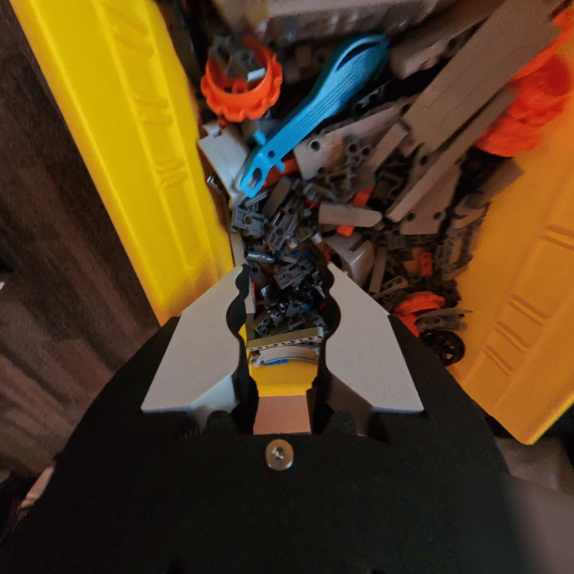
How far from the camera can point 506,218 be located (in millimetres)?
156

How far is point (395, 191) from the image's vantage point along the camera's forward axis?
154 mm

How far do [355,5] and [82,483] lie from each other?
0.558ft

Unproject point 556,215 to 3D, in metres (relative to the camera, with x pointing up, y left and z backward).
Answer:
(0.039, -0.145, -0.129)

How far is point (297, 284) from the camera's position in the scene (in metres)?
0.192

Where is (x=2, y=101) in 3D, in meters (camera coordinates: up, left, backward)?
(0.543, 0.831, -0.703)

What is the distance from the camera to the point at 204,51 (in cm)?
11.8

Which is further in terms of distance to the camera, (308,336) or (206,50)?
(308,336)

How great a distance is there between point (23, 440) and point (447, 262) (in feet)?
9.389

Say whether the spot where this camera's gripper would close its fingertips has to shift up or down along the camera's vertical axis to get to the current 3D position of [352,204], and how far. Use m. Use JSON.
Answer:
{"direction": "up", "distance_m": 0.038}

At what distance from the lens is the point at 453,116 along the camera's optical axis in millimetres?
113

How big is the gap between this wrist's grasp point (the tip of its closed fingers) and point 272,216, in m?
0.038

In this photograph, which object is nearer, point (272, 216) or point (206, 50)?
point (206, 50)

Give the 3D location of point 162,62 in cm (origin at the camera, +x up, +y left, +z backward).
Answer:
(9.5, 5.2, -10.2)

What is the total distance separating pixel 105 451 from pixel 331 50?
0.183 meters

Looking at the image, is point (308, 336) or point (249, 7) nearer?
point (249, 7)

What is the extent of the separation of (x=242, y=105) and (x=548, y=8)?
12.3 centimetres

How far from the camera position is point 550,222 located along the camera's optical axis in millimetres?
132

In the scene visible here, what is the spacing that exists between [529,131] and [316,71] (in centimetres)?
11.1

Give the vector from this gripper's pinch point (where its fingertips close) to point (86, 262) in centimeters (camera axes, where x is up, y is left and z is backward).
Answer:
(8.7, 82.5, -83.7)

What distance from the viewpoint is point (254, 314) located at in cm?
21.6

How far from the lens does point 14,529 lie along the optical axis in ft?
5.834

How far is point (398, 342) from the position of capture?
0.266ft

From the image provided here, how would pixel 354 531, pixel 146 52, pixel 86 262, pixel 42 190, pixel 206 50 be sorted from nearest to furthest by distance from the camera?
pixel 354 531, pixel 146 52, pixel 206 50, pixel 42 190, pixel 86 262

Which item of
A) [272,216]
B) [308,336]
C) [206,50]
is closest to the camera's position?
[206,50]

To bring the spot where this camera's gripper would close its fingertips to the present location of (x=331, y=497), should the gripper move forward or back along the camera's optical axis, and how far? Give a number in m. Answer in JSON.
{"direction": "back", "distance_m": 0.108}

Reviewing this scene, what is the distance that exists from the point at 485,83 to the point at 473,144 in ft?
0.104
